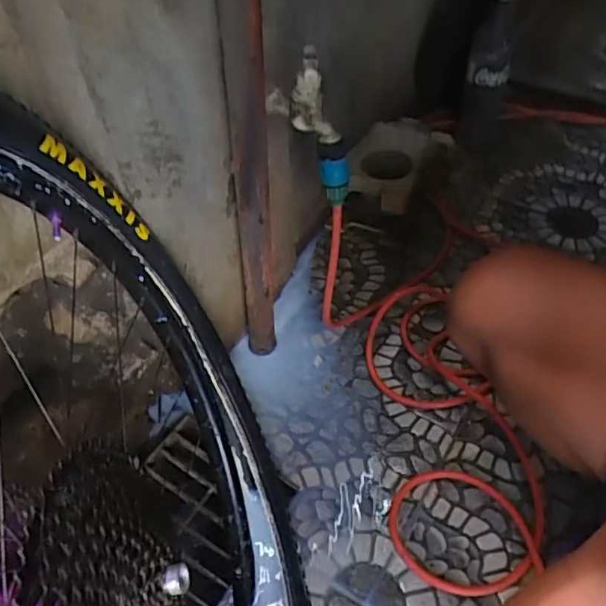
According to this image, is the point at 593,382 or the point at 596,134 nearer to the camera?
the point at 593,382

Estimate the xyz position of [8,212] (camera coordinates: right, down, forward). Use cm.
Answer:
(-28.7, -8.8, 55.9)

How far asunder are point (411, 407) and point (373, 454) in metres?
0.095

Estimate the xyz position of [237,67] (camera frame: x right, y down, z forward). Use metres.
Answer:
(-0.070, -0.253, 0.618)

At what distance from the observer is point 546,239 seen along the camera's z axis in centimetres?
107.8

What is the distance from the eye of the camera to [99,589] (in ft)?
1.133

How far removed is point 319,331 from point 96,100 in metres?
0.528

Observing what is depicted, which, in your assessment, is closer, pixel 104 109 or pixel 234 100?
pixel 104 109

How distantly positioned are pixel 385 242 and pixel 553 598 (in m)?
0.838

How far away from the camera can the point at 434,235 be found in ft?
3.646

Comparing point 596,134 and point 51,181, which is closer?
point 51,181

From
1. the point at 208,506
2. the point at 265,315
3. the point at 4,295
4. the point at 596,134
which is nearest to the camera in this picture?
the point at 4,295

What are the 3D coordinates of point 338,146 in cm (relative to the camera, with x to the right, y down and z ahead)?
(4.0, -17.7, 64.7)

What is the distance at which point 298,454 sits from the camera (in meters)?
0.806

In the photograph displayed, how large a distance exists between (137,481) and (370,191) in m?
0.647

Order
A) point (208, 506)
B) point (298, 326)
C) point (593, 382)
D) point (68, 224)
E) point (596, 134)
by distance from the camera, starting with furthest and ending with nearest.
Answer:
point (596, 134), point (298, 326), point (208, 506), point (68, 224), point (593, 382)

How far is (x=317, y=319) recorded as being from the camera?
967 millimetres

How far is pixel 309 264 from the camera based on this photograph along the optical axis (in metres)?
1.059

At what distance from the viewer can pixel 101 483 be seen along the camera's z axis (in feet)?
1.295

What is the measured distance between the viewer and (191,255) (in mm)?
741

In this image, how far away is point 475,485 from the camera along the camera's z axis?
2.472 ft

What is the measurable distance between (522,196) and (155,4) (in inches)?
34.00

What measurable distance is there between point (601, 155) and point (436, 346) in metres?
0.646
